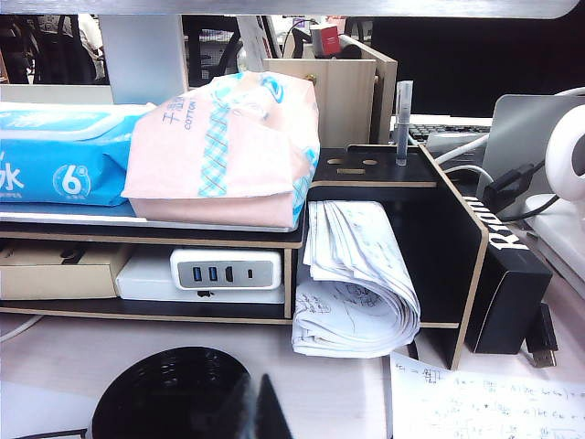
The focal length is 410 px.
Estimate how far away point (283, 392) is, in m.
0.307
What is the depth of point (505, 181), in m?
0.481
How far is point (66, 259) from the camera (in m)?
0.318
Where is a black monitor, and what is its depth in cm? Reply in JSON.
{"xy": [463, 63], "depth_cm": 66.7}
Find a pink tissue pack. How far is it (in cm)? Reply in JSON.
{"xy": [226, 155], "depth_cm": 26.4}
